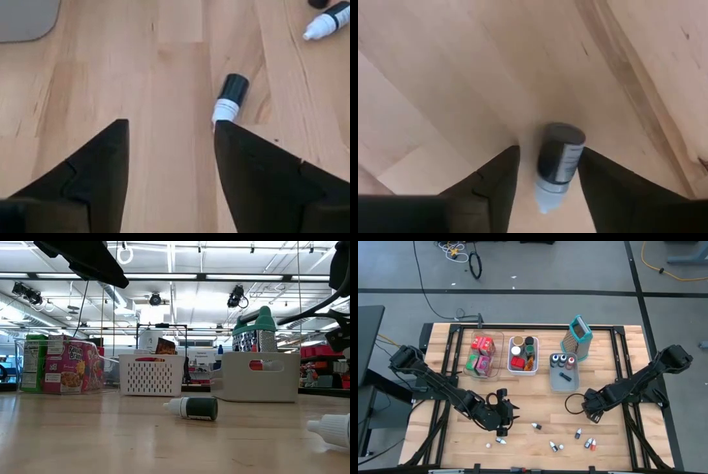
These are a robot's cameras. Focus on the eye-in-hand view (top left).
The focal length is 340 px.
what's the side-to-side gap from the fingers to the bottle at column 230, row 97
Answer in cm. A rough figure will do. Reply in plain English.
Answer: The side-to-side move that centers the gripper on the bottle at column 230, row 97 is 6 centimetres to the right.
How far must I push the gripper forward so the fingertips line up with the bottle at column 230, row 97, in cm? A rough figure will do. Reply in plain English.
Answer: For the fingertips to be even with the bottle at column 230, row 97, the arm must advance 14 centimetres.
